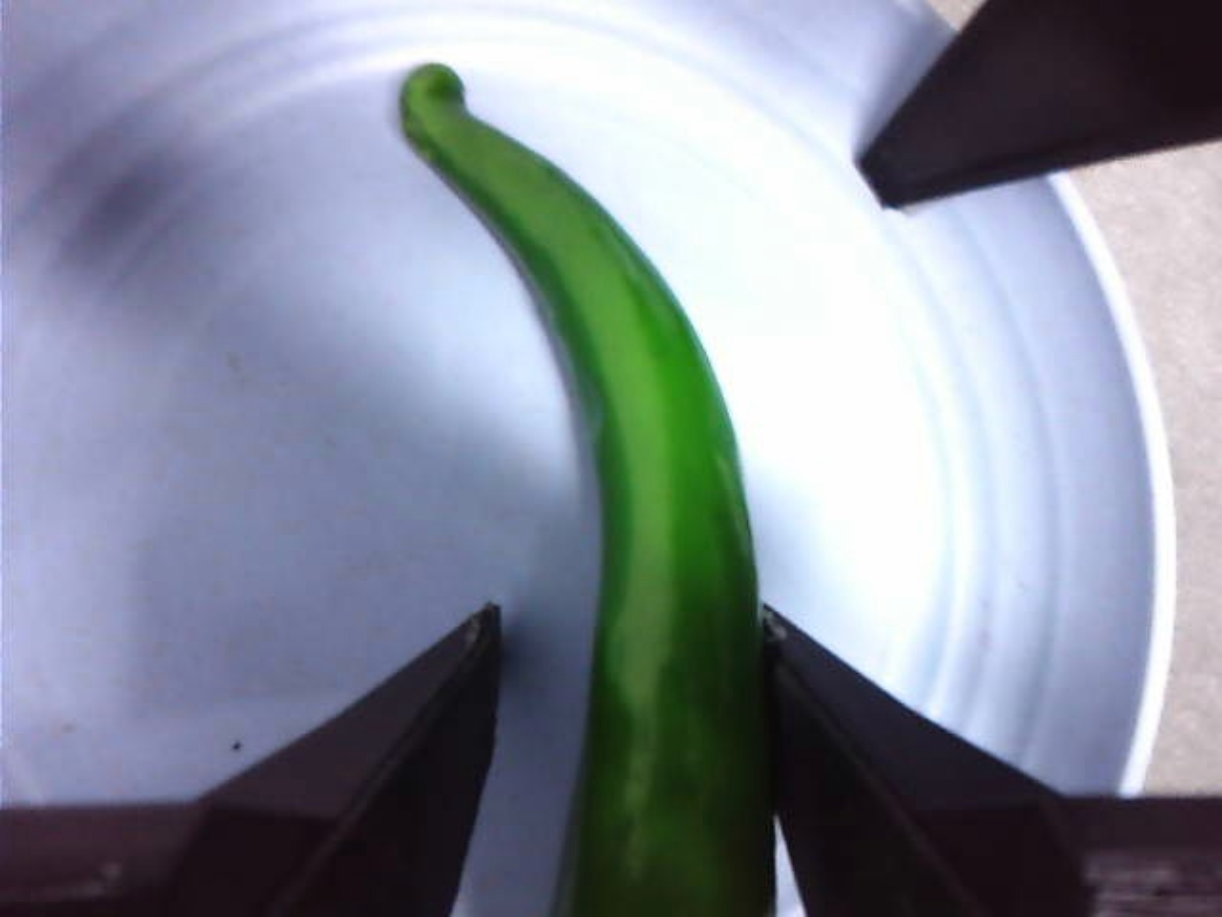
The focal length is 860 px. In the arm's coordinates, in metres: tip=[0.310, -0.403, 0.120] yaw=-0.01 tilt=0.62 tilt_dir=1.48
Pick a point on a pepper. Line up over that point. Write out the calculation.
Pepper: at (650, 575)
Spot straight below the gripper: (624, 635)
Offset right in the image ≈ 0.002 m
Offset up in the image ≈ 0.006 m
Image right, in the arm's axes = (cos(yaw), sin(yaw)) = (cos(-0.01), sin(-0.01)) = (1.000, -0.010)
Image up, in the arm's axes = (-sin(yaw), cos(yaw)) = (0.010, 1.000)
Move = offset right × image right + offset up × image up = 0.002 × (1.000, -0.010) + 0.006 × (0.010, 1.000) = (0.002, 0.006) m
New position = tip + move = (0.310, -0.403) + (0.002, 0.006) = (0.312, -0.397) m
Length of the move = √(0.002² + 0.006²) = 0.006 m
Already lined up (within 0.02 m)? 0.006 < 0.02, so yes
